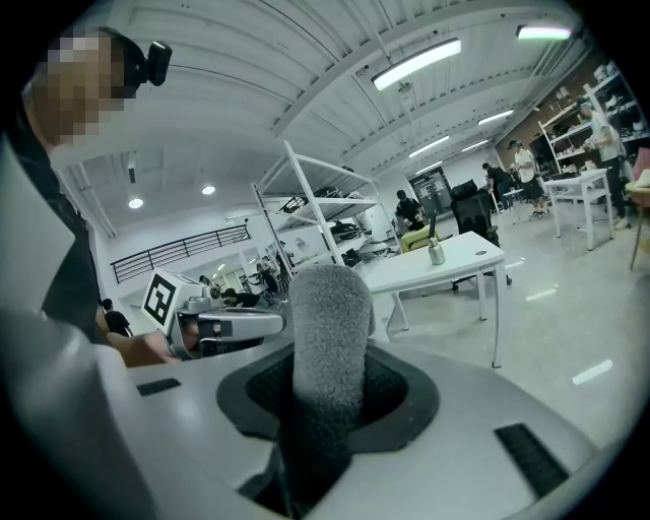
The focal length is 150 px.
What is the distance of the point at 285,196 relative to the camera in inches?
67.06

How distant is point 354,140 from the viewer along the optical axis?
9.057 feet

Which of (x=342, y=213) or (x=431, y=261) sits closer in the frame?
(x=431, y=261)

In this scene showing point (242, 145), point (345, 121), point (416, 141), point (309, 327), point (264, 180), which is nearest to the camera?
point (309, 327)

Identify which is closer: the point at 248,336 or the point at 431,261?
the point at 248,336

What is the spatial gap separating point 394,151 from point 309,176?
3.96 m

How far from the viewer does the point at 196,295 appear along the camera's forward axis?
17.9 cm

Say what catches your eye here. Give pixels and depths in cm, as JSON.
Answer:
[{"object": "rolled grey cloth", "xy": [330, 326], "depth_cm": 6.9}]

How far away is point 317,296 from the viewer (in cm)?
7.5

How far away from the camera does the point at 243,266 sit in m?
6.29

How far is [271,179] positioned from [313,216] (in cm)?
60.6

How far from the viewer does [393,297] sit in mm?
1376

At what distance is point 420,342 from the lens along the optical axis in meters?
1.14

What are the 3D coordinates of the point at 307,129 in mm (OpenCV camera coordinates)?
(-316, -2081, 1991)

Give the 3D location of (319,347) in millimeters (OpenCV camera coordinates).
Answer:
(-4, 41, 66)

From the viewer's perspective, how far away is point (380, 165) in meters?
4.56

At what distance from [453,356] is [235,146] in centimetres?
335.3

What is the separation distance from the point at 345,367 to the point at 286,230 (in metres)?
1.67
